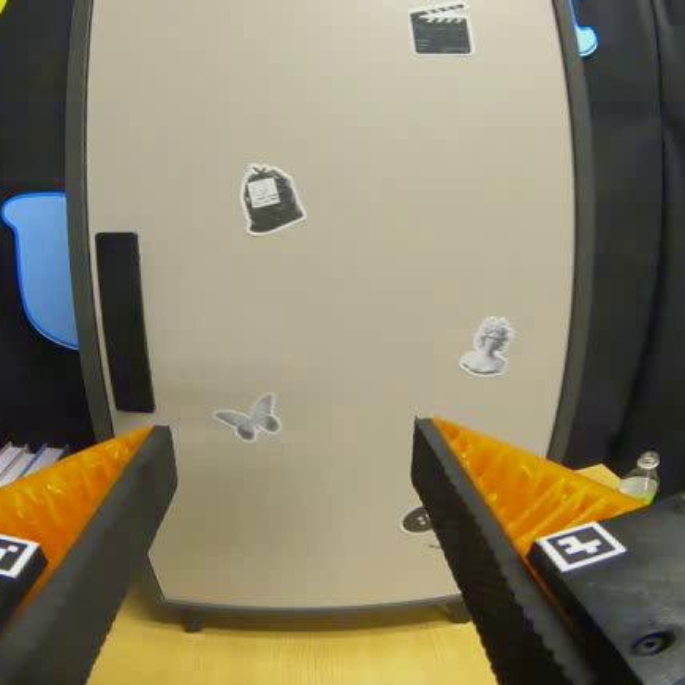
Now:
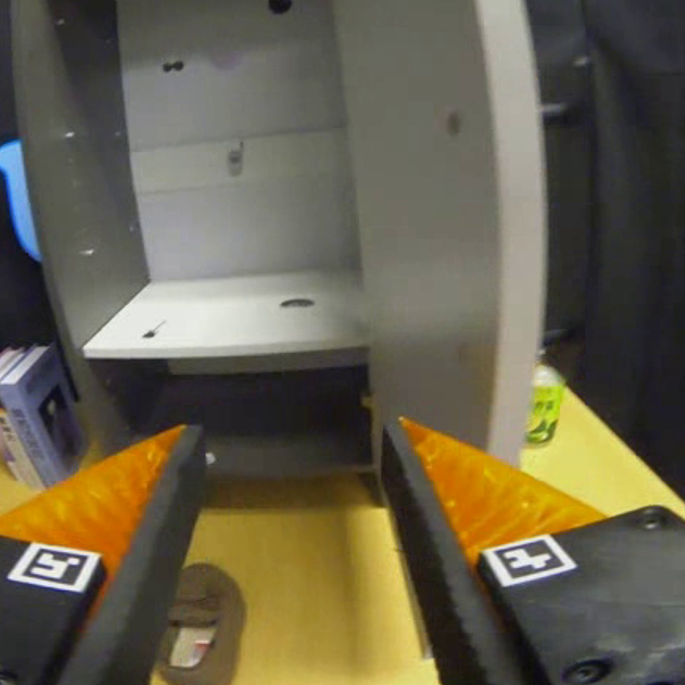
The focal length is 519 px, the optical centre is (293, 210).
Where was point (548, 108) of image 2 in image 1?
[623, 195]
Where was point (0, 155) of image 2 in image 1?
[12, 208]
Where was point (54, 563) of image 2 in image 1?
on the gripper
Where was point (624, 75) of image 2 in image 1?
out of view
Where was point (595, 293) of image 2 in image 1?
[648, 388]
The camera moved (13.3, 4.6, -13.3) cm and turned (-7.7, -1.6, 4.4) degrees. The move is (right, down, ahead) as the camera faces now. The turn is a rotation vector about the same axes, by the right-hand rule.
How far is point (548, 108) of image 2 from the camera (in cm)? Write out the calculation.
Same point in image 1: (623, 195)
Lens distortion: too large to triangulate
Depth by eye ≈ 98.0 cm
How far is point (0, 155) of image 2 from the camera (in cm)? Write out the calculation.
Same point in image 1: (12, 208)
Lens distortion: too large to triangulate
Depth by eye ≈ 96.8 cm
